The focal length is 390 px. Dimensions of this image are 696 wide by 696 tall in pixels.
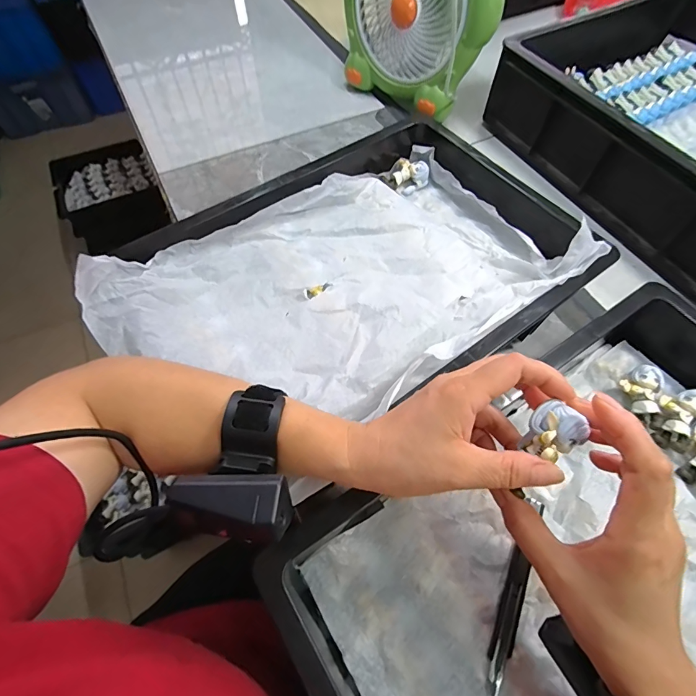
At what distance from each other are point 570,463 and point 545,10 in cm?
102.2

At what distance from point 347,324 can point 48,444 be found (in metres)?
0.241

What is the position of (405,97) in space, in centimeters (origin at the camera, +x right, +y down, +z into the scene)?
(9.9, -43.1, 66.5)

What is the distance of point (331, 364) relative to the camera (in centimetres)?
34.8

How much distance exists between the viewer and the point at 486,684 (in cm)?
28.0

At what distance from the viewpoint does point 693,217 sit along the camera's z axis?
0.444m

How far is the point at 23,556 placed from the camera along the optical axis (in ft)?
0.629

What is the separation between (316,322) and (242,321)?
0.242ft

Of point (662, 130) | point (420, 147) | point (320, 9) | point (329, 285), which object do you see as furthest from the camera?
point (320, 9)

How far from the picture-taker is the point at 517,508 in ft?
0.762

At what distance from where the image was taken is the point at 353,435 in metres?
0.232

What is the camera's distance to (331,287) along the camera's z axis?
410 mm

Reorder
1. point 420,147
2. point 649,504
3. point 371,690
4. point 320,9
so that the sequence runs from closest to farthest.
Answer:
point 649,504 → point 371,690 → point 420,147 → point 320,9

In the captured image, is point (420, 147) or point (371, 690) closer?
point (371, 690)

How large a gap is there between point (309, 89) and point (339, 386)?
2.075 ft

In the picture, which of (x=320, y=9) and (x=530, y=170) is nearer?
(x=530, y=170)

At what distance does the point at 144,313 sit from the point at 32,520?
20.0cm

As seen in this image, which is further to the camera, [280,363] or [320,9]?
[320,9]

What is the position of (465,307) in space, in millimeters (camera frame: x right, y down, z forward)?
(113, -39, 373)

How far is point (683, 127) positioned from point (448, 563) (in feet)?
2.413

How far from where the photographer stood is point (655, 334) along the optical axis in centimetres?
42.3

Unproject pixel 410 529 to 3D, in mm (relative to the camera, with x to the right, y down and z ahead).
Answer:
(51, 150, 320)

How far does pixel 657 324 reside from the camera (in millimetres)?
423
